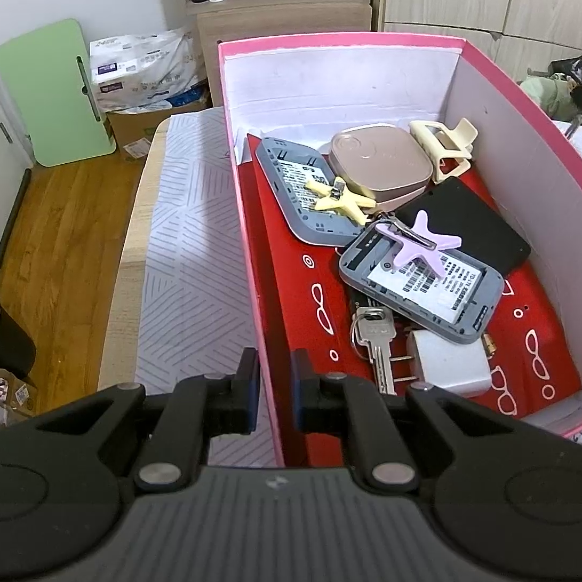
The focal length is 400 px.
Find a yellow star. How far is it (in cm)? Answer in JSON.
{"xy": [338, 199], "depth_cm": 26.8}
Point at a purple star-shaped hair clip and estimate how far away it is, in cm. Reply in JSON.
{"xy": [418, 242], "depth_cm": 24.0}
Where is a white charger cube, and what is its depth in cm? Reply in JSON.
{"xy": [456, 368], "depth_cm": 20.4}
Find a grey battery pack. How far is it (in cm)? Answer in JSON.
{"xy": [462, 300], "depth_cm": 22.2}
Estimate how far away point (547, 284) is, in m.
0.239
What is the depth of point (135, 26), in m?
1.190
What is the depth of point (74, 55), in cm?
119.4
